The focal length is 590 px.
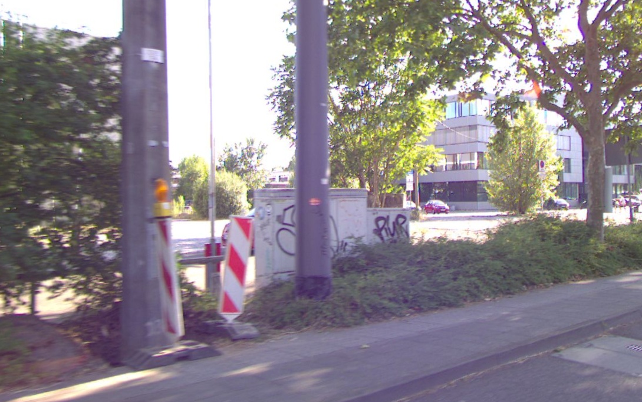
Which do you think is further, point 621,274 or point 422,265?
point 621,274

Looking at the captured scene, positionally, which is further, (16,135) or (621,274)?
(621,274)

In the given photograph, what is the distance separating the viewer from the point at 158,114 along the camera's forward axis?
5.73 metres

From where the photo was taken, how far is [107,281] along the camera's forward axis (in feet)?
20.5

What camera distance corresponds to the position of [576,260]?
10597mm

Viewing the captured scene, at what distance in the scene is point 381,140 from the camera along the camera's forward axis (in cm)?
2619

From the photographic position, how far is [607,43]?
13707 millimetres

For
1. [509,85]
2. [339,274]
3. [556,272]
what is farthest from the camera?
[509,85]

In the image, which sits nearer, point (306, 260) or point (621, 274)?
point (306, 260)

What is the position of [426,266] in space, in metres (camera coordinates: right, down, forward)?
(1.55, 0.92, 8.64)

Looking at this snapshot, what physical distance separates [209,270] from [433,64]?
23.2 feet

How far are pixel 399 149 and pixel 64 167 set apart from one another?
69.8ft

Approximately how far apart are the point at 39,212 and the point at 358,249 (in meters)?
4.84

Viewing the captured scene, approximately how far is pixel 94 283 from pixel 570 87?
11.2m

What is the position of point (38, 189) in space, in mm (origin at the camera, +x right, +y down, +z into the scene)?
(-2961, -112, 6146)

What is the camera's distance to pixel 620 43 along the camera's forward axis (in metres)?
12.0

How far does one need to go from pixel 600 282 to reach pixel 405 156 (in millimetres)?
17709

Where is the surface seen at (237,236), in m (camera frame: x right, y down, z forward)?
(-0.90, 0.37, 6.38)

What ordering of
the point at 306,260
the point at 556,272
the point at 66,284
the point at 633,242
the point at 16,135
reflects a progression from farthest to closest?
1. the point at 633,242
2. the point at 556,272
3. the point at 306,260
4. the point at 66,284
5. the point at 16,135

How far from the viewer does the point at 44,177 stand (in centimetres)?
572

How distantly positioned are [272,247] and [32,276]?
3.42 meters

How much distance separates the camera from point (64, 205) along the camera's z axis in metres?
6.23

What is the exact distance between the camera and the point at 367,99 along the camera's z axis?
23.4 metres
